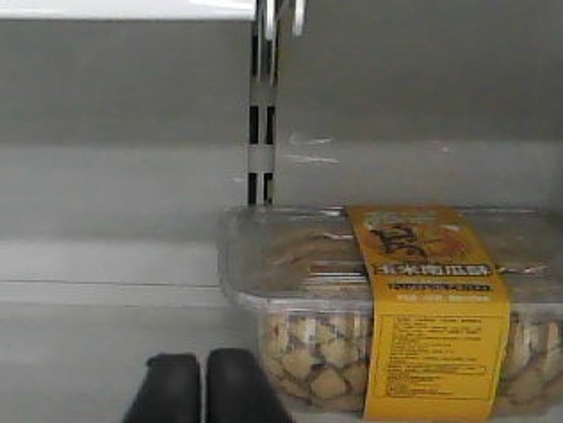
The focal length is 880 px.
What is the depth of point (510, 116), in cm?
59.9
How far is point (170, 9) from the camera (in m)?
0.24
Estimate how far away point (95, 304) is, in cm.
66.7
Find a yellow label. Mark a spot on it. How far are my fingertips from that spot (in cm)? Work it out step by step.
Where the fingertips would meet: at (198, 412), depth ≈ 12.0 cm
Yellow label: at (439, 288), depth ≈ 48.0 cm
Ahead = object depth - fingertip depth = 48.0 - 12.0 = 36.0 cm
Right of the fingertips ≈ 13.1 cm
Down from the fingertips ≈ 2.2 cm
Distance = √(ahead² + right² + down²) = √(36.0² + 13.1² + 2.2²) = 38.4 cm
